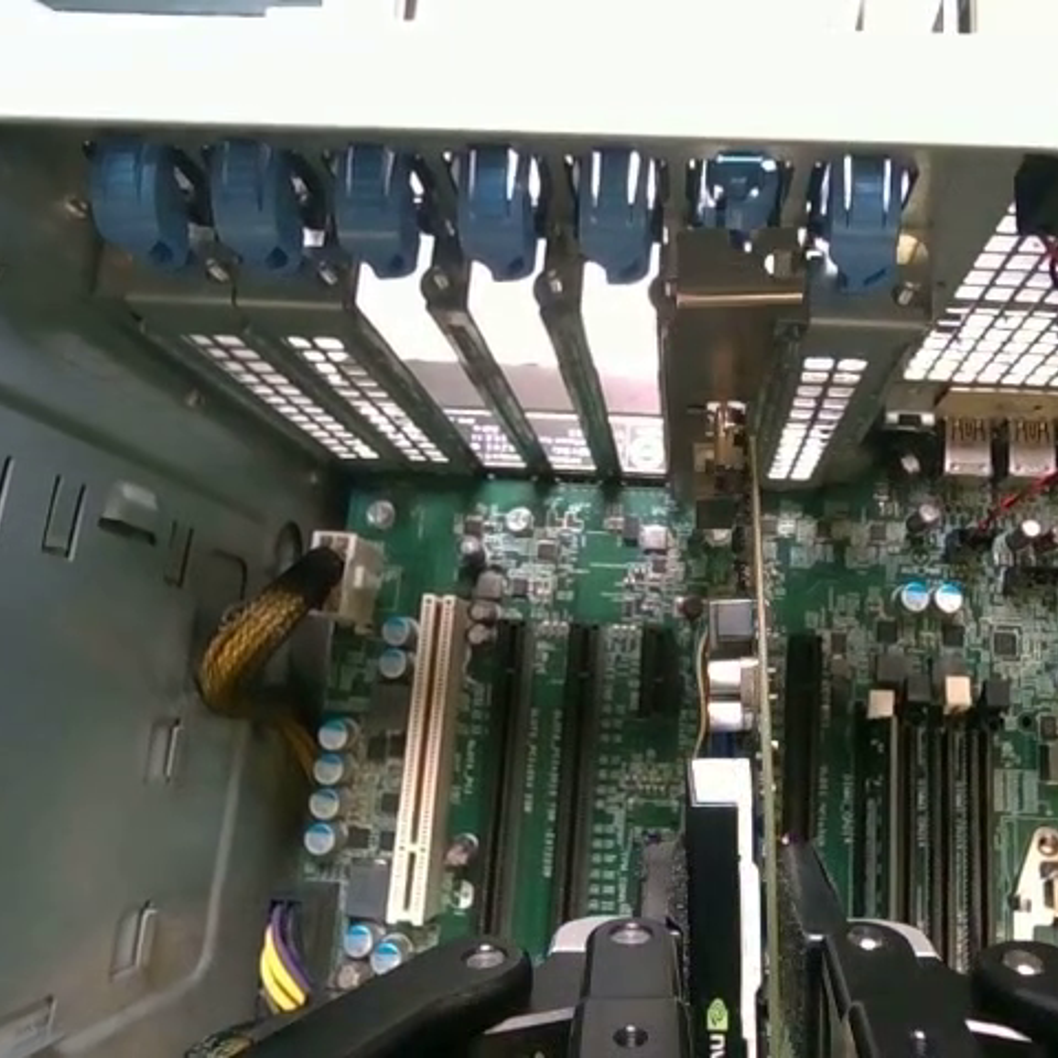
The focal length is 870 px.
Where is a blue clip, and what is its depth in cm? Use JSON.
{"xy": [497, 210], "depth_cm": 13.9}
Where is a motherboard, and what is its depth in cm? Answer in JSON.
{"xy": [1054, 732], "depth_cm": 23.9}
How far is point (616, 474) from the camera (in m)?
0.25
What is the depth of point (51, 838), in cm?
15.5
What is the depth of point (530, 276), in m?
0.15
